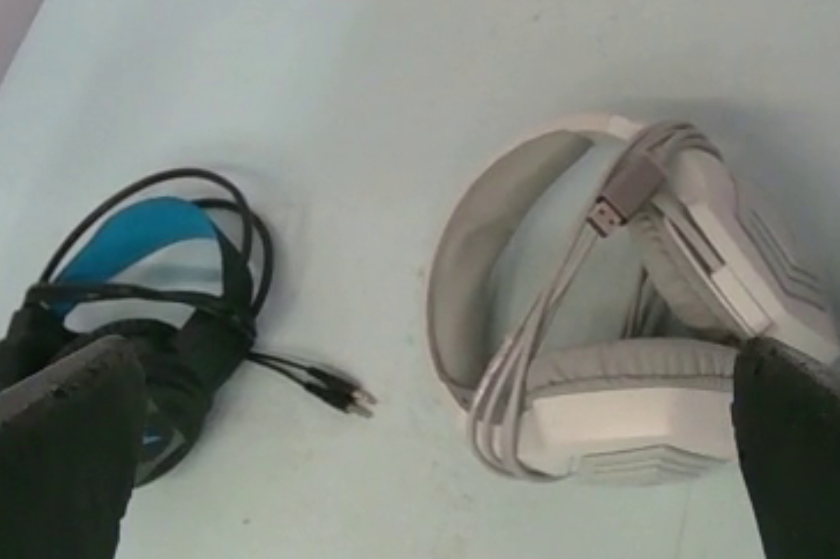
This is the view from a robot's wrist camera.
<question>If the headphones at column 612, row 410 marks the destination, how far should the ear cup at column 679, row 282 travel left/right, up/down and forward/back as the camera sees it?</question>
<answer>3.4 centimetres to the left, 5.0 centimetres down, 2.8 centimetres back</answer>
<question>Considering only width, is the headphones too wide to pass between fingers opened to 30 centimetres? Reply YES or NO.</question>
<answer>NO</answer>
